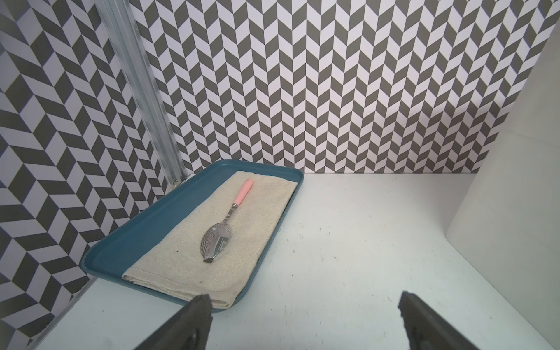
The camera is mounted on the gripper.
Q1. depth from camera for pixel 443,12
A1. 34.2 centimetres from the camera.

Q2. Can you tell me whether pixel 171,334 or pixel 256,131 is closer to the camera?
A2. It looks like pixel 171,334 is nearer.

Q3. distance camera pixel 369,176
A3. 43.9 centimetres from the camera.

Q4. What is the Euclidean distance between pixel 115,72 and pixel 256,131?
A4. 26.6 centimetres

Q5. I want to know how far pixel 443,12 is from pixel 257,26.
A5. 32.6 centimetres or so.

